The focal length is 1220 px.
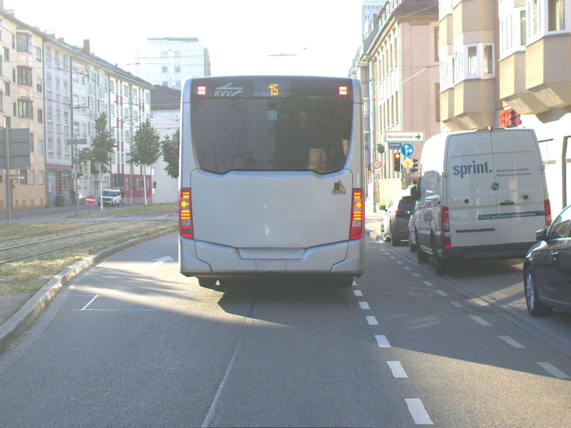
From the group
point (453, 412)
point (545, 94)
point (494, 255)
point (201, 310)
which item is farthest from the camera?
point (545, 94)

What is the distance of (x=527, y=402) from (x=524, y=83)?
26.1 metres

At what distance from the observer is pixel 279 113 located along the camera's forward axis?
52.9 ft

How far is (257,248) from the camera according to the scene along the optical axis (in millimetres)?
16128

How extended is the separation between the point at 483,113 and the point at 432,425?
35.2 m

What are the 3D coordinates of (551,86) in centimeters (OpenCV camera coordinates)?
(670, -319, 3078)

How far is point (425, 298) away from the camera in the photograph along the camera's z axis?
17.8 m

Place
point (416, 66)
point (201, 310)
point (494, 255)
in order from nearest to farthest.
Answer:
point (201, 310) < point (494, 255) < point (416, 66)

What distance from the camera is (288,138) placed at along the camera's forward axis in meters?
16.1

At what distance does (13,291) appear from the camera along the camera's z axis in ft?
57.9

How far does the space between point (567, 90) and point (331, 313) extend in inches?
654

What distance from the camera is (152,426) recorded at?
319 inches

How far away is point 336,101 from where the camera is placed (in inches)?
634

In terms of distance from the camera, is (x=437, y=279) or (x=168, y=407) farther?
(x=437, y=279)

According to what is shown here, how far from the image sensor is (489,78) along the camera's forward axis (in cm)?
4233

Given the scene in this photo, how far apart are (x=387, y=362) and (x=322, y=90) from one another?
19.0 ft

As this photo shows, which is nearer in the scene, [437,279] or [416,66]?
[437,279]

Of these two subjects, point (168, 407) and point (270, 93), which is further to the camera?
point (270, 93)

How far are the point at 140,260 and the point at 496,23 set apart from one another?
2005 cm

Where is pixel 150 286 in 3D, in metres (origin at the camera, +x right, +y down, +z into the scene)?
(-2.16, 1.16, 19.61)

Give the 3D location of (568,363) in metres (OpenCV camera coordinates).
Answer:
(2.59, 1.36, 11.20)

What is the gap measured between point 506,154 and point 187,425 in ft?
45.3

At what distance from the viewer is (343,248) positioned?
16134mm
